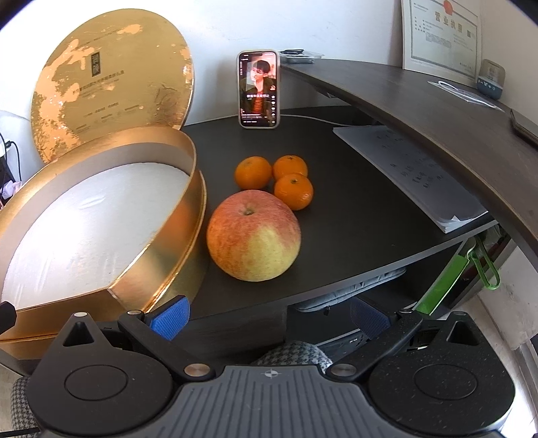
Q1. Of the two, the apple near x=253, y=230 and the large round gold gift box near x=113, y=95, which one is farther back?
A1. the large round gold gift box

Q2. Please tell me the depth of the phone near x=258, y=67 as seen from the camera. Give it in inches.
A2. 15.5 in

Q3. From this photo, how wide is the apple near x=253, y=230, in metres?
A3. 0.079 m

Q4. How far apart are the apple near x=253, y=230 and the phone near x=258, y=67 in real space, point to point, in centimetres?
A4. 37.4 cm

